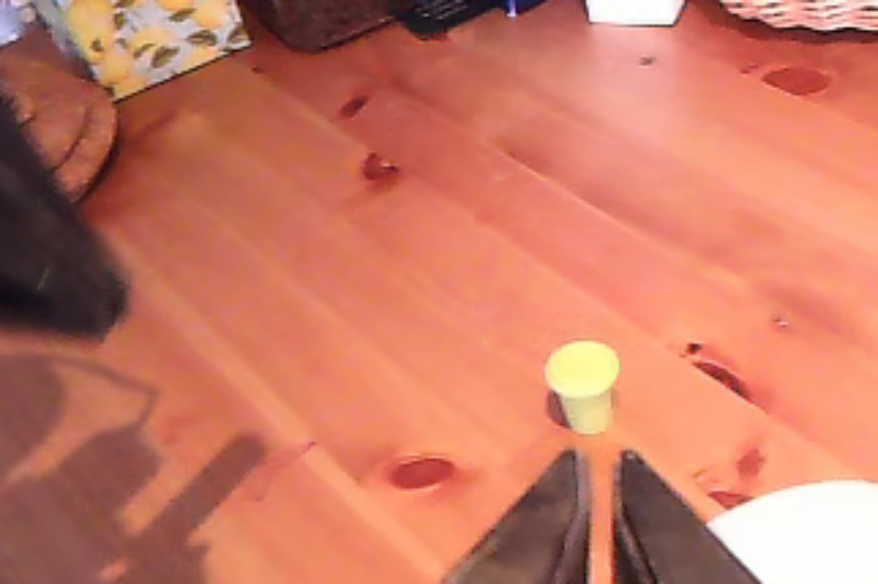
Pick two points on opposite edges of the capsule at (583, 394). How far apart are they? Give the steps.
Physical size ≈ 3.8 cm
Opposite edges: (583, 342), (583, 435)
Size in the image = 435 − 342 = 93 px
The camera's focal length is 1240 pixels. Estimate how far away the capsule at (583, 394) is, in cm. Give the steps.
Depth = focal length × physical size / size in the image = 1240 × 3.8 / 93 = 50.7 cm
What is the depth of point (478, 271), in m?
0.610
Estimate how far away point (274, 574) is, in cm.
48.5
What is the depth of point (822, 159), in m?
0.642
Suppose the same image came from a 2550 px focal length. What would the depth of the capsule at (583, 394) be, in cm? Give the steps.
Depth = focal length × physical size / size in the image = 2550 × 3.8 / 93 = 104.2 cm
